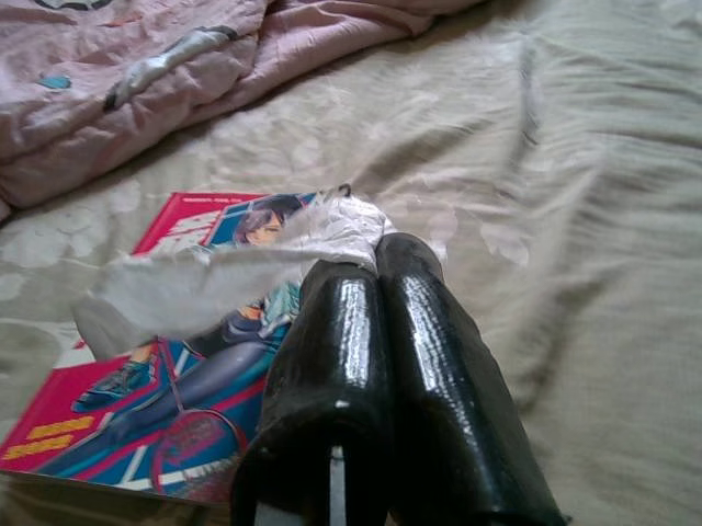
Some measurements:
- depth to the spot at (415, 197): 32.5 cm
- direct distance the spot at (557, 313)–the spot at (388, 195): 14.6 cm
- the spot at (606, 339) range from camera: 23.0 cm
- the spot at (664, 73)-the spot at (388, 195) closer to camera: the spot at (388, 195)
